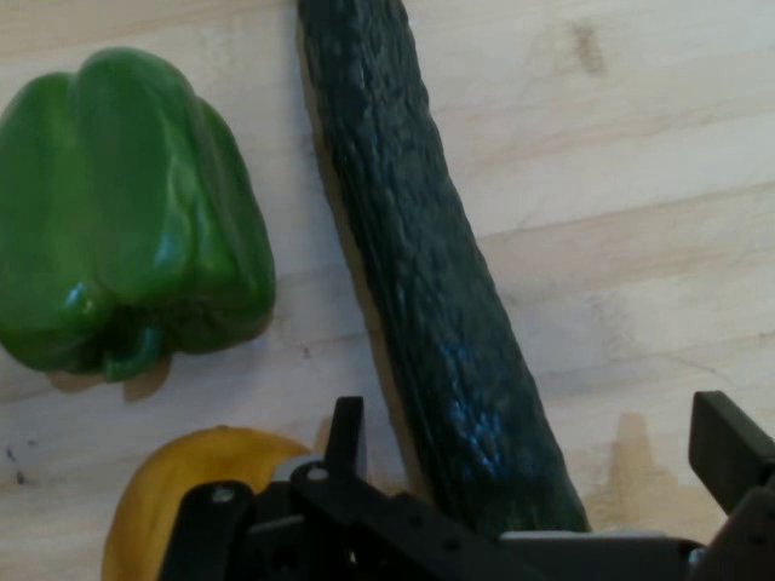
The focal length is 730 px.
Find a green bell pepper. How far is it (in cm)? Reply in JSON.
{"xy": [127, 213], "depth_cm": 18.4}
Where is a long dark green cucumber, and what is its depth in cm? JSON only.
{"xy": [436, 303], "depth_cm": 21.0}
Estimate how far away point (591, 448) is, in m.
0.23
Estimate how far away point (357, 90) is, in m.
0.23
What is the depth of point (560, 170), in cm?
25.6
